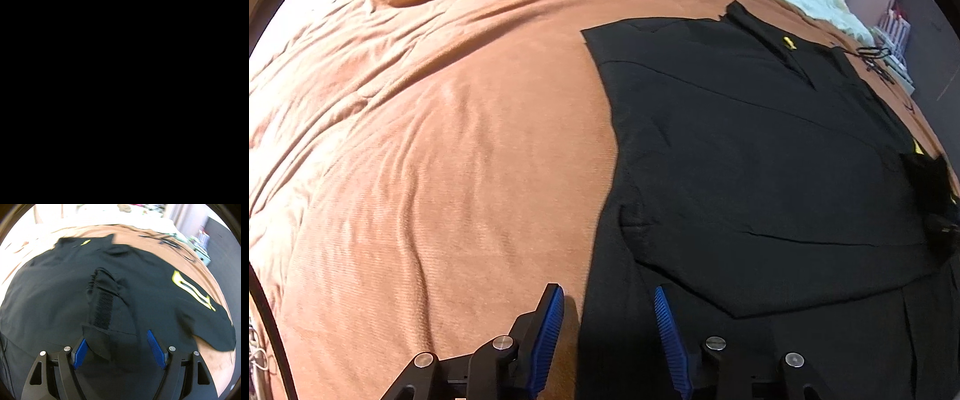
Give the 3D distance separating the surface at column 57, row 330 and the surface at column 77, row 281. Answer in meters.
=> Roughly 0.123 metres.
Give the 3D distance separating the surface at column 140, row 306 and the surface at column 62, row 323. Answer in meters.
=> Roughly 0.159 metres.
Give the 3D distance separating the surface at column 78, row 300 and the surface at column 123, row 305. Answer in meters.
=> Roughly 0.096 metres.
Depth to the surface at column 123, row 305, please. Answer in meters.
=> Somewhere near 0.177 metres.
I'd like the distance from the camera to the surface at column 62, row 323. Answer in meters.
=> Somewhere near 0.162 metres.
does the surface at column 129, row 365 exceed 0.2 metres in distance from the camera
=> No
What depth would a depth sensor at the camera report for the surface at column 57, row 330 (meters)?
=> I'd say 0.155 metres.
Along the viewing direction, how far away is the surface at column 77, row 281 (meters)?
=> That's 0.209 metres.
